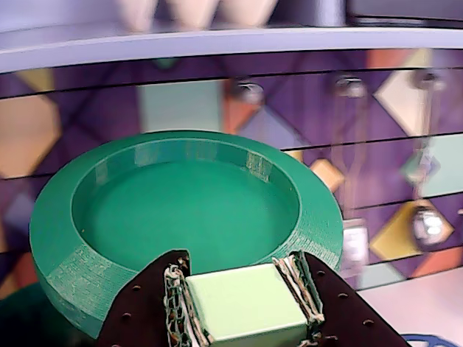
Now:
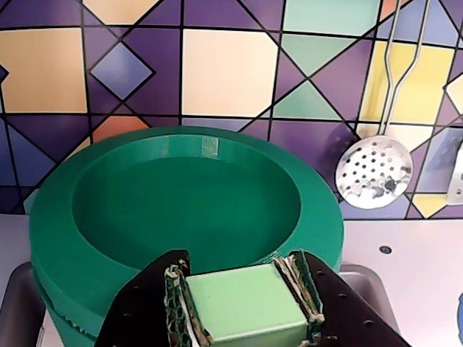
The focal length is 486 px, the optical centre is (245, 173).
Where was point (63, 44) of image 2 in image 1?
out of view
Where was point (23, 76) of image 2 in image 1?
out of view
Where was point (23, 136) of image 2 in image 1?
out of view
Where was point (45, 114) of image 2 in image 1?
out of view
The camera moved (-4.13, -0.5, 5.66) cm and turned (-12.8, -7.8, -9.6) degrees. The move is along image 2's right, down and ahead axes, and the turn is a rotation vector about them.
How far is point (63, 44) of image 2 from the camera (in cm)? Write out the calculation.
In image 1: out of view, so can't triangulate
Depth: about 27.4 cm
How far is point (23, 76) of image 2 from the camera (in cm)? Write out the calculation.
In image 1: out of view, so can't triangulate
Depth: about 28.2 cm
